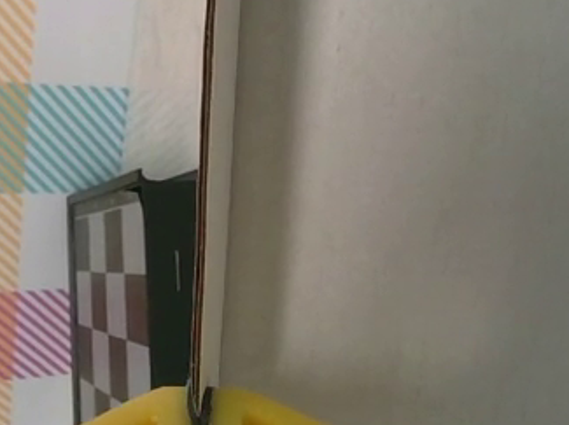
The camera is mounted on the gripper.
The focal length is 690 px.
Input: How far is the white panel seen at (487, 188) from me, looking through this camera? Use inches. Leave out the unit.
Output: 3.8
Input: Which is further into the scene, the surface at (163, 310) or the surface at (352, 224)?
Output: surface at (163, 310)
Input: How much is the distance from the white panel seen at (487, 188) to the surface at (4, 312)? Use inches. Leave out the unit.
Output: 20.7
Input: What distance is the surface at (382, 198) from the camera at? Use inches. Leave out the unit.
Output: 3.9
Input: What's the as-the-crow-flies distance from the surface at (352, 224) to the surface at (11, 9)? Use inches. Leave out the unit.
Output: 17.1
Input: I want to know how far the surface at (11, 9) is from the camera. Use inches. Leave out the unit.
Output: 18.0
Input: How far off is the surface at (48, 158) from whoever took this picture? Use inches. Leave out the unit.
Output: 20.2
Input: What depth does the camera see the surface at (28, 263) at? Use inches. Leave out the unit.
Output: 21.3
